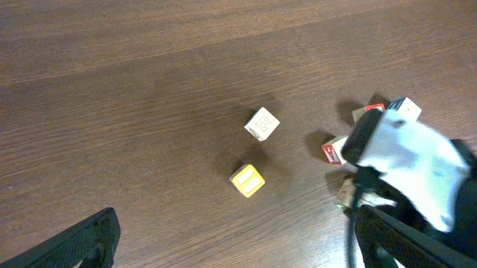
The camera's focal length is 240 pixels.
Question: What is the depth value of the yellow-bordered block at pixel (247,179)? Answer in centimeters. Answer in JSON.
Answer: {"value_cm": 29.3}

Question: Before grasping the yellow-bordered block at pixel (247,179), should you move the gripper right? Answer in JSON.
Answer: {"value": true}

